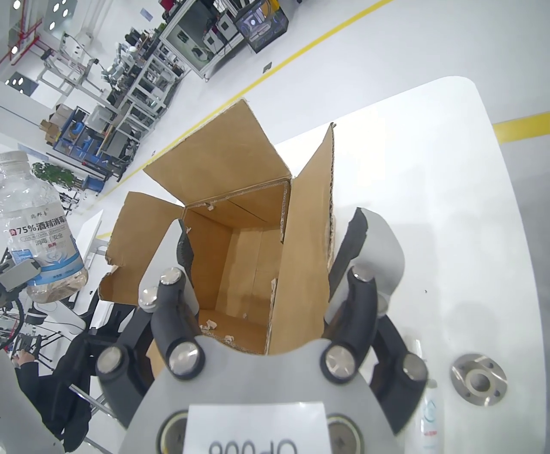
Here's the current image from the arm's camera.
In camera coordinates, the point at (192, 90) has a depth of 368.9 cm.
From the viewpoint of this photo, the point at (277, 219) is 45.4 cm away.
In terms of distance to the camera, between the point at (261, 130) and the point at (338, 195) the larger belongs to the point at (338, 195).
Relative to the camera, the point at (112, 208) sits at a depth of 407.3 cm.
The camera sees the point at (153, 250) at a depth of 43.8 cm.
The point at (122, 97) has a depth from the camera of 407.4 cm.
